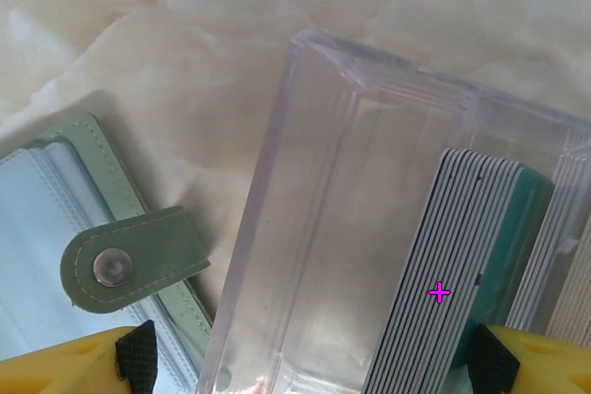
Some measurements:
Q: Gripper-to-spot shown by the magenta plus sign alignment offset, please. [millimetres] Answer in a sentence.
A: Adjust 25 mm right and 17 mm up.
